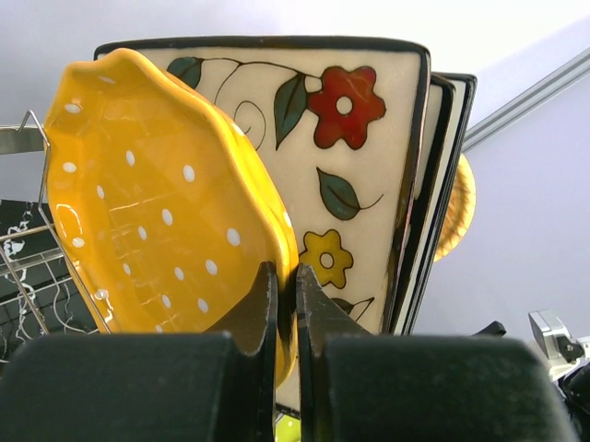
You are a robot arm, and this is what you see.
Query: The spot at (111, 140) further away than the spot at (487, 163)? Write 1 for yes and 0 for no.
Result: 0
Query: Tell me the distance between the spot at (295, 63) and the spot at (437, 87).
Result: Straight line: 0.076 m.
Query: Range to the spot at (413, 55)?
Result: About 0.153 m.
Query: Which is nearer in depth, the spot at (295, 63) or the spot at (572, 282)?
Result: Should be the spot at (295, 63).
Query: Tell me the distance between the camera and the spot at (437, 87).
Result: The spot at (437, 87) sits about 0.188 m away.
Query: What's the camera's distance to the spot at (94, 295)?
Result: Maybe 0.213 m.
Query: How far do you reckon the spot at (572, 282) is from the spot at (111, 140)?
Result: It comes to 0.790 m.
